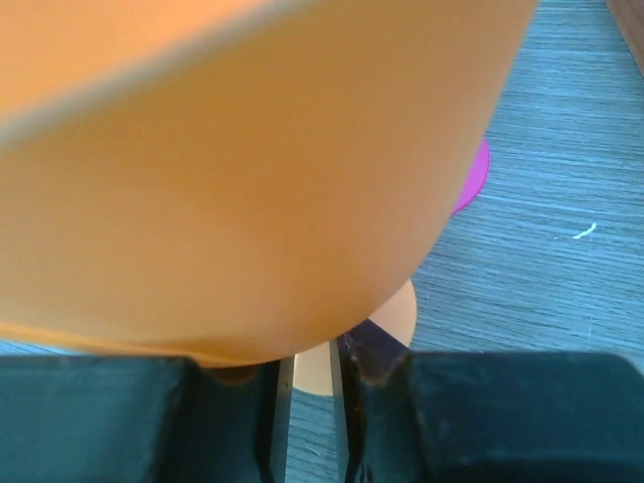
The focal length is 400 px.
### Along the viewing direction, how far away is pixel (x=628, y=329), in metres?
I'd estimate 0.152 m.

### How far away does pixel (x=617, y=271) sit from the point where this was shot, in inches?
I'd say 6.3 in.

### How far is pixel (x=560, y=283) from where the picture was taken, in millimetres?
Close to 163 mm.

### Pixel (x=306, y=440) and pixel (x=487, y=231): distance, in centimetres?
roughly 11.8 cm

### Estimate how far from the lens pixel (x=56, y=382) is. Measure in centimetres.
Roughly 3.3 cm.

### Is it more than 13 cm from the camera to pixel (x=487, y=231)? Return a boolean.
true

